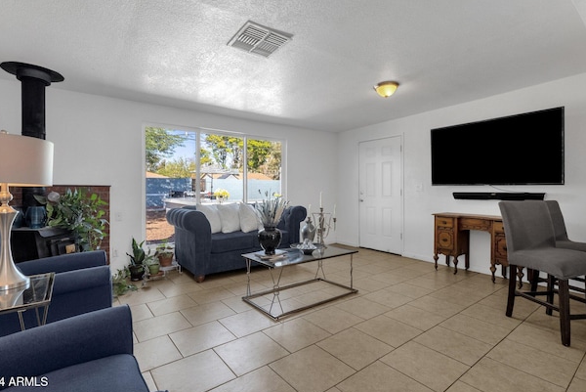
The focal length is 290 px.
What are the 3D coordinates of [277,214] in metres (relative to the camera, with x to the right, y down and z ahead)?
(-0.15, 0.18, 2.88)

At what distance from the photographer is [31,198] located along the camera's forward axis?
279cm

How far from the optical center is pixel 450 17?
1954 mm

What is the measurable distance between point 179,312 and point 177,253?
5.08 feet

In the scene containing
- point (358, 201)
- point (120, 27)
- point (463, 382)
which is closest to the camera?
point (463, 382)

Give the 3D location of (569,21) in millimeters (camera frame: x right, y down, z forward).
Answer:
(1928, -1219, 2011)

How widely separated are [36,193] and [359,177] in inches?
185

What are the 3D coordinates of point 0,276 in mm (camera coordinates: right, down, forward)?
(-1374, 376, 1345)

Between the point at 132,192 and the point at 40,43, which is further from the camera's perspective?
the point at 132,192

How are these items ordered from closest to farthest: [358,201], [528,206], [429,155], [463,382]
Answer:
[463,382] < [528,206] < [429,155] < [358,201]

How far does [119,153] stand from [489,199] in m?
4.81

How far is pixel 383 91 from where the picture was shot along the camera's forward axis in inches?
124

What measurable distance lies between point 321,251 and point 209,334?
1275 millimetres

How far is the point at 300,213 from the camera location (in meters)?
4.37

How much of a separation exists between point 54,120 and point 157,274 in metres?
2.14

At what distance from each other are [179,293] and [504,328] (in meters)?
2.96

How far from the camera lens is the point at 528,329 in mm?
2280

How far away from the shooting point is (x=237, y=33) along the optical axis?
6.98 ft

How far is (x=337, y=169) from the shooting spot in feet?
19.8

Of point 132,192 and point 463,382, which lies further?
point 132,192

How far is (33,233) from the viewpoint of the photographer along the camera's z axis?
7.99 feet

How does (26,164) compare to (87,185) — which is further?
(87,185)

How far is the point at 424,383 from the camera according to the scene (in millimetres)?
1650
